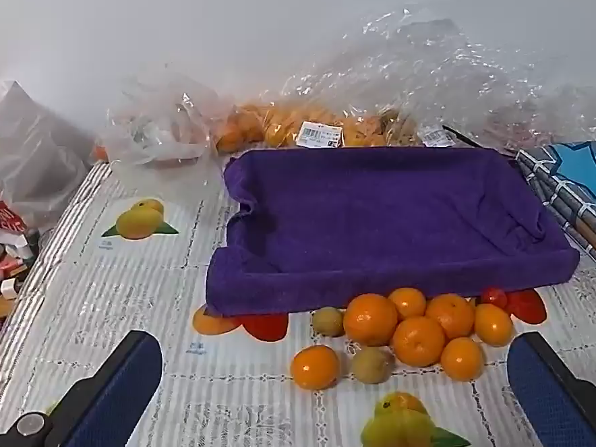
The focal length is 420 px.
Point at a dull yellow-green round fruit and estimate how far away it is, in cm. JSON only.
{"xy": [370, 365], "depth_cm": 29.1}
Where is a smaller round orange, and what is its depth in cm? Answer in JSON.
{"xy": [419, 340], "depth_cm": 30.0}
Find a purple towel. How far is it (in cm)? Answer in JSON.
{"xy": [325, 227], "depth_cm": 43.5}
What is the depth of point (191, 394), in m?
0.280
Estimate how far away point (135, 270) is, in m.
0.374
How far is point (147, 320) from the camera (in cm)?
32.9
